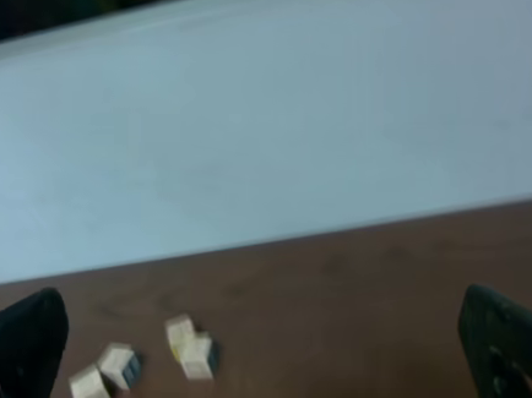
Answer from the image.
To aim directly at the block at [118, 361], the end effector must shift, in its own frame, down.
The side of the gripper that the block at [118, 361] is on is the left.
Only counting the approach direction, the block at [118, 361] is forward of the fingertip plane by 24.2 centimetres.
